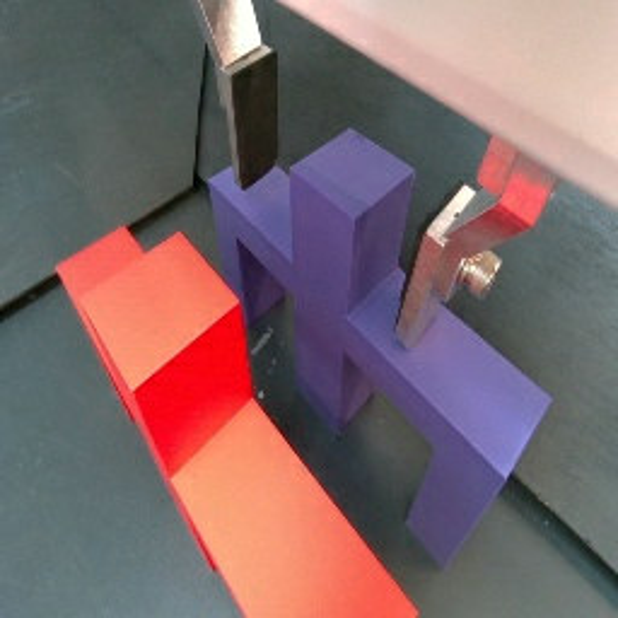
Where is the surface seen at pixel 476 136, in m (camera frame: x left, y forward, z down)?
(-0.088, 0.188, -0.066)

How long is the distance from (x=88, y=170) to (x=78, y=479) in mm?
153

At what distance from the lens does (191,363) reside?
0.092 meters

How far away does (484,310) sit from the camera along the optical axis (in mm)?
179

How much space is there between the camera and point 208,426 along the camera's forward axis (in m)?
0.108

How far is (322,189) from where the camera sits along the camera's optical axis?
0.121 metres

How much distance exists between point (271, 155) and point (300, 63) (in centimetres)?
13.6

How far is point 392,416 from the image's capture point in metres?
0.194

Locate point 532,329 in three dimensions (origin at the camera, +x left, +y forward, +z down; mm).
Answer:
(-103, 168, 6)

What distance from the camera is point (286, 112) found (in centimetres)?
25.1

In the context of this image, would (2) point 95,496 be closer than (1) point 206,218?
Yes

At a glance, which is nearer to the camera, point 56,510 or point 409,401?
point 409,401

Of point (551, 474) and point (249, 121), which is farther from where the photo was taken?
point (551, 474)

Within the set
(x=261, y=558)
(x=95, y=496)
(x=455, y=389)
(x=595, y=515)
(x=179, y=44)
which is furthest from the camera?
(x=179, y=44)

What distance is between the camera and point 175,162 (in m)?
0.281

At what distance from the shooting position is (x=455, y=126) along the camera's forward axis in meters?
0.193

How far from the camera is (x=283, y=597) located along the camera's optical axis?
0.090 meters

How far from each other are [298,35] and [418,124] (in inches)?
4.03

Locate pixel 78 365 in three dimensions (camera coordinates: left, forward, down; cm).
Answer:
(12.4, 20.9, 2.3)

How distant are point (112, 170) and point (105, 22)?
7.6 cm

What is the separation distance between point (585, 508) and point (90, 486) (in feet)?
0.706

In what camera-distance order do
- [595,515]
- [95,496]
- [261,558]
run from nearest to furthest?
[261,558]
[595,515]
[95,496]

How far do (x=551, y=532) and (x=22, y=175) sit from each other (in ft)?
1.045
